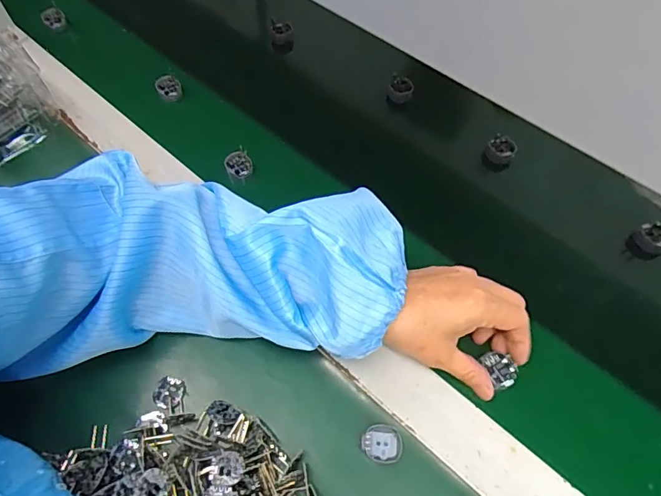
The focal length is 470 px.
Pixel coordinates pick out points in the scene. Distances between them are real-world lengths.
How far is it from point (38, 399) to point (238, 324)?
6.88 inches

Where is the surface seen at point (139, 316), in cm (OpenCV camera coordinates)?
(-15.1, 5.4, 36.1)

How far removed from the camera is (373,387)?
0.36m

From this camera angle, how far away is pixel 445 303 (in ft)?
1.10

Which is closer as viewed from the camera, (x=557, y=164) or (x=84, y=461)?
(x=84, y=461)

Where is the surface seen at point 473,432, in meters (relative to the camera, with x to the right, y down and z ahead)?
(0.105, 0.136, 0.351)

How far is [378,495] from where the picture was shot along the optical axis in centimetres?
32.8

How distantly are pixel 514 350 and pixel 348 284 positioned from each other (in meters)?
0.15

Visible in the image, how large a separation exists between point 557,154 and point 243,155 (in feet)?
1.69

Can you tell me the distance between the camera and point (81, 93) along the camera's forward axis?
507 mm

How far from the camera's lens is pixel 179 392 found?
358 millimetres

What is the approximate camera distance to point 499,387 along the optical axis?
1.227ft

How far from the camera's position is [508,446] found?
1.139 ft

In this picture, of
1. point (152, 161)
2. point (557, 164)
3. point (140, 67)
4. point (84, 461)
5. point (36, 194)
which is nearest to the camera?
point (36, 194)

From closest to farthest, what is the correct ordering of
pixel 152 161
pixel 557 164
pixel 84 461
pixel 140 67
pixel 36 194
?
pixel 36 194 < pixel 84 461 < pixel 152 161 < pixel 140 67 < pixel 557 164

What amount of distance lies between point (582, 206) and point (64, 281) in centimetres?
76.5

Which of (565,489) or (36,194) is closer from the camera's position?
(36,194)

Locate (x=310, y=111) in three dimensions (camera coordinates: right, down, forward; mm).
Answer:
(-47, -315, 1079)

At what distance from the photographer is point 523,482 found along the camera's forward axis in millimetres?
335

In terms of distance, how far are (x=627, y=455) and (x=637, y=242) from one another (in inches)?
7.41

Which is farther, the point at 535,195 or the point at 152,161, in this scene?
the point at 535,195

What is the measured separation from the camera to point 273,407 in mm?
361

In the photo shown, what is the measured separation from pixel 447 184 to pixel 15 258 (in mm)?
684
